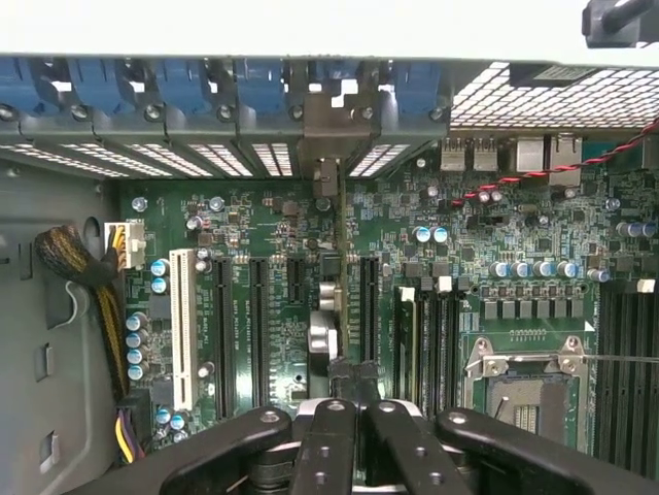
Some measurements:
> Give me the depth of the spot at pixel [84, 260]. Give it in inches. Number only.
6
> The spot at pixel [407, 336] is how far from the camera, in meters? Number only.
0.22
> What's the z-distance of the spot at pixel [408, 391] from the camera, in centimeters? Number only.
23
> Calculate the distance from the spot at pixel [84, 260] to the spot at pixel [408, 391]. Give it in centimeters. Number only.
18
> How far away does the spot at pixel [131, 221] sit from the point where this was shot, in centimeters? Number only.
22
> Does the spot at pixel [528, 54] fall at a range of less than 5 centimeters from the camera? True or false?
false
